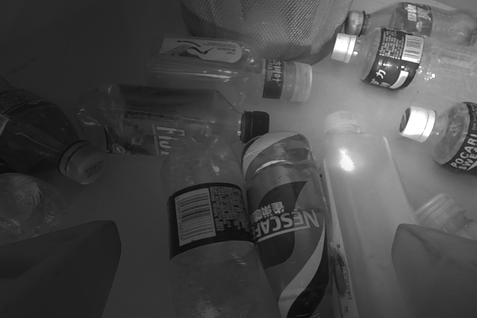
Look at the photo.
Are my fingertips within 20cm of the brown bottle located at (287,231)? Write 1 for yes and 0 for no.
1
